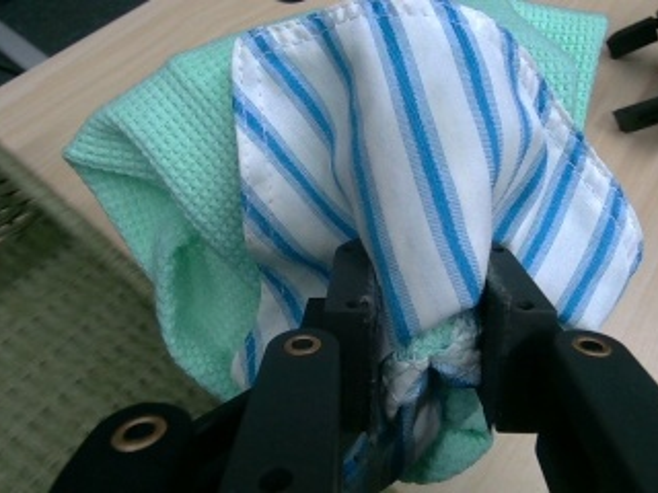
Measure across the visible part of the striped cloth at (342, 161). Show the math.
Physical span: about 8.6 cm
Opposite edges: (249, 32), (474, 344)
Span in pixels = sqrt((474 - 249)^2 + (344 - 32)^2) = 385 px
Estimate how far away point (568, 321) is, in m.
0.102
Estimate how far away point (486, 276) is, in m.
0.088
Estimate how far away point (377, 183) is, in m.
0.087
